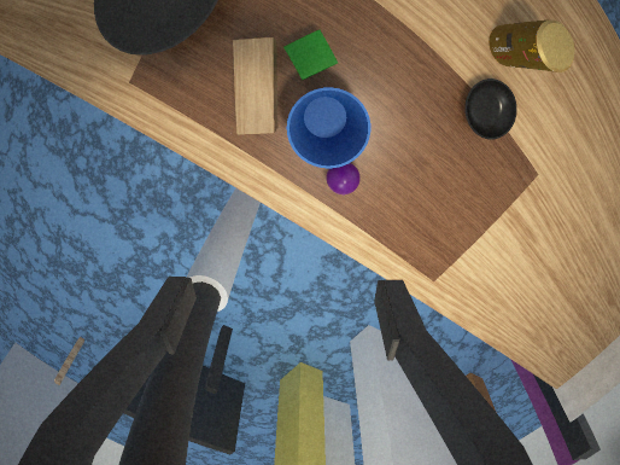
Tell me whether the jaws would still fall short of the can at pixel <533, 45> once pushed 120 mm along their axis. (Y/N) Y
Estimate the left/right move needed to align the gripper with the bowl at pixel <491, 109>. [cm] right 27.9 cm
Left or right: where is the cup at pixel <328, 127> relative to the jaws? right
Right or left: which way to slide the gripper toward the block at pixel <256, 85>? left
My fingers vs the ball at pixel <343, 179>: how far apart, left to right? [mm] right 52 mm
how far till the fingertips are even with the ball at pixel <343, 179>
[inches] approximately 11.8 in
